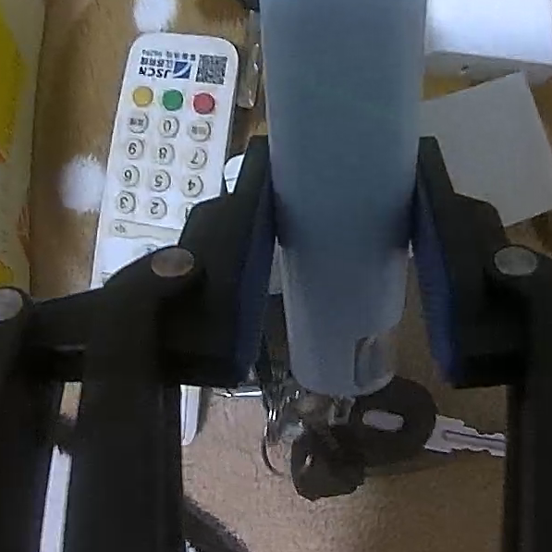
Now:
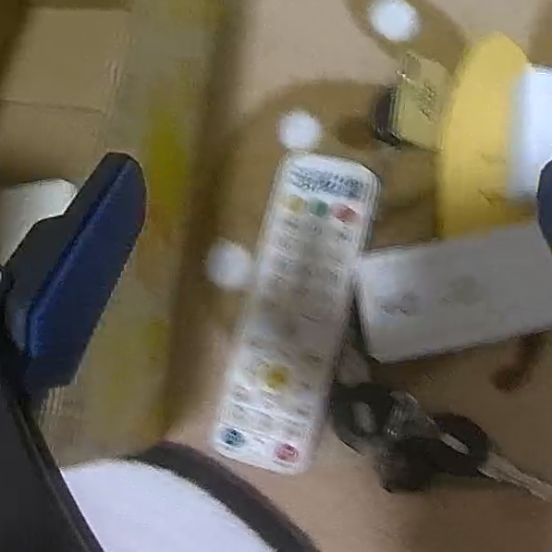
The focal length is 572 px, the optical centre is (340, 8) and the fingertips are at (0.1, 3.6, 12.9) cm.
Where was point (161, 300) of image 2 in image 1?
out of view
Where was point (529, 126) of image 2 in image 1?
out of view
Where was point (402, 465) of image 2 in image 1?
[317, 466]
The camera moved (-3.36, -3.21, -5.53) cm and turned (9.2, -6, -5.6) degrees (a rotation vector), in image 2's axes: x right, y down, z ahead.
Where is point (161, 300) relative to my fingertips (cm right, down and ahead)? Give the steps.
Match in image 1: out of view, so can't triangulate
Depth: about 21.5 cm
Right of the camera: about -7.7 cm
Down from the camera: about 12.6 cm
From the fingertips = (right, down, depth) - fingertips = (-7.7, 12.6, 21.5) - (0.1, 3.6, 12.9) = (-7.8, 9.0, 8.6) cm
If I closed now, would that point be between the fingertips? no
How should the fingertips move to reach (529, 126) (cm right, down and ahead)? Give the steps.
Match in image 1: out of view, so can't triangulate
Depth: about 24.3 cm
Right of the camera: about 8.5 cm
Down from the camera: about 5.3 cm
From the fingertips = (right, down, depth) - fingertips = (8.5, 5.3, 24.3) - (0.1, 3.6, 12.9) = (8.4, 1.7, 11.4) cm
If I closed now, would that point be between the fingertips? no
